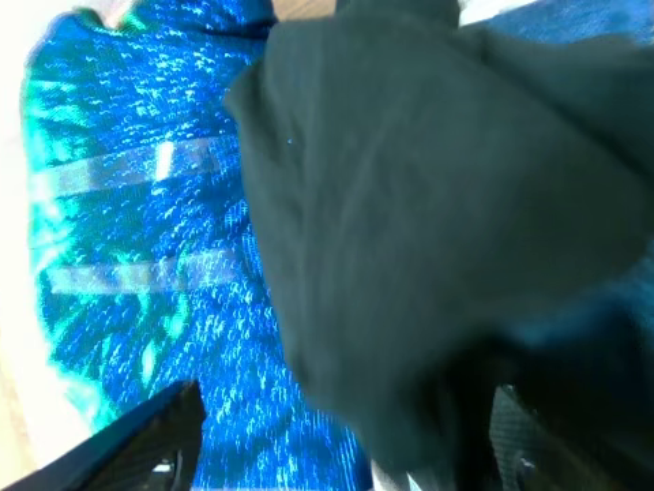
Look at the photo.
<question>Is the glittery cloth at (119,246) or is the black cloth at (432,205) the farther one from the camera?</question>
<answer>the glittery cloth</answer>
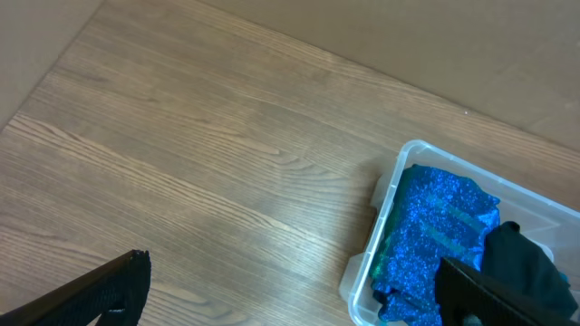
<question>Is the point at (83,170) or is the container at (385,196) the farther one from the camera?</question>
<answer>the point at (83,170)</answer>
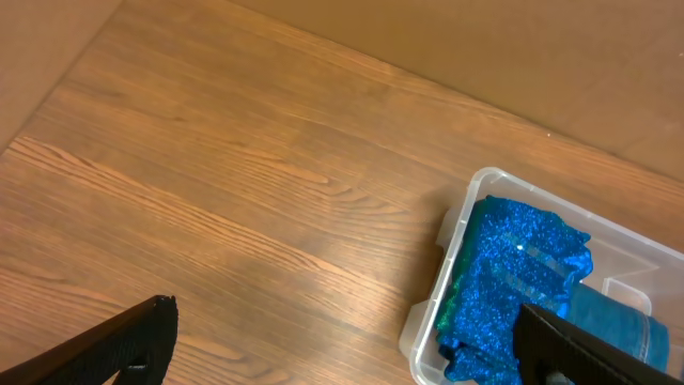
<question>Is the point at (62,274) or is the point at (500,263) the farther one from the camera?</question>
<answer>the point at (62,274)</answer>
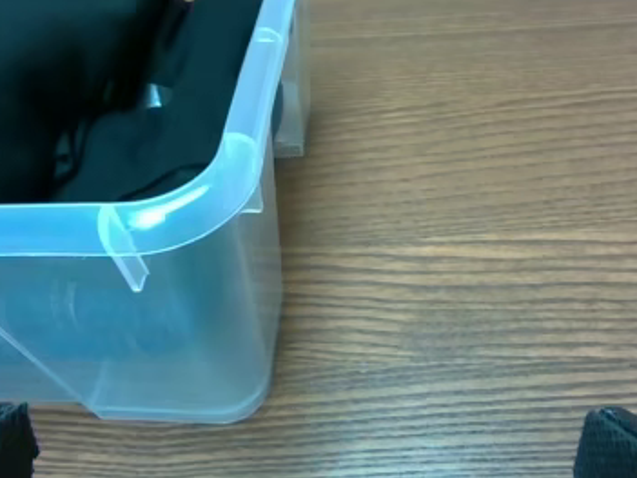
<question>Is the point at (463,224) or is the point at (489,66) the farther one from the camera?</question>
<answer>the point at (489,66)</answer>
